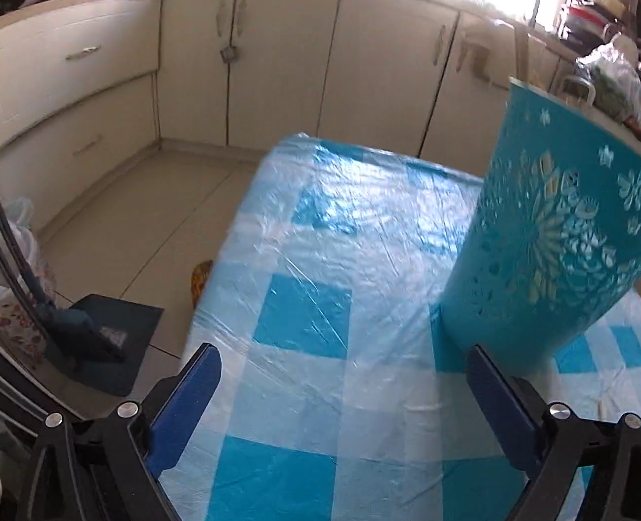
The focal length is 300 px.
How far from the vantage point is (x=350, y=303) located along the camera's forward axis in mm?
197

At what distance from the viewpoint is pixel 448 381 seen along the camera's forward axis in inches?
6.35

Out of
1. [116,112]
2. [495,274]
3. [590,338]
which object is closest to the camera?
[495,274]

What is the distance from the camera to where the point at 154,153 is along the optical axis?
3.879 ft

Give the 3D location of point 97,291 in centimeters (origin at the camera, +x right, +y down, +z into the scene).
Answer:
(-60.1, 8.1, 65.1)

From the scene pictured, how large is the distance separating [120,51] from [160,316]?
0.911 m

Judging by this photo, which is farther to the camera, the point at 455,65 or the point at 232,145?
the point at 232,145

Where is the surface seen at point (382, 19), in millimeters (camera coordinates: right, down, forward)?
(175, -736, 698)

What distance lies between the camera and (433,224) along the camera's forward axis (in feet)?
0.910

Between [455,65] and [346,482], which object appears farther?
[455,65]

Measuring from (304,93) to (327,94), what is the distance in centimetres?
8.4

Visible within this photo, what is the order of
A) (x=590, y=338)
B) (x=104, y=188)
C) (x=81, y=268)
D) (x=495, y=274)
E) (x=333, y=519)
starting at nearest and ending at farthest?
(x=333, y=519)
(x=495, y=274)
(x=590, y=338)
(x=81, y=268)
(x=104, y=188)

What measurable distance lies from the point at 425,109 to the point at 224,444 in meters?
1.014

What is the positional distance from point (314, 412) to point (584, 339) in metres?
0.245

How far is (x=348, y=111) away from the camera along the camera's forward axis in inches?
36.97

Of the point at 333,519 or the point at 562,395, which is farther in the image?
the point at 562,395

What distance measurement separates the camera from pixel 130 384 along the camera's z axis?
0.499m

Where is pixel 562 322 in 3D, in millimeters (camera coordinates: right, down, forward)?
(122, 32, 116)

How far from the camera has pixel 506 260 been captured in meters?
0.130

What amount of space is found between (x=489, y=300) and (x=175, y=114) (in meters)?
1.326

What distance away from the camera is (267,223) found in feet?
0.794

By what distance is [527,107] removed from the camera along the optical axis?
0.311 ft

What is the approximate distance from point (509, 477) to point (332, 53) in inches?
41.59
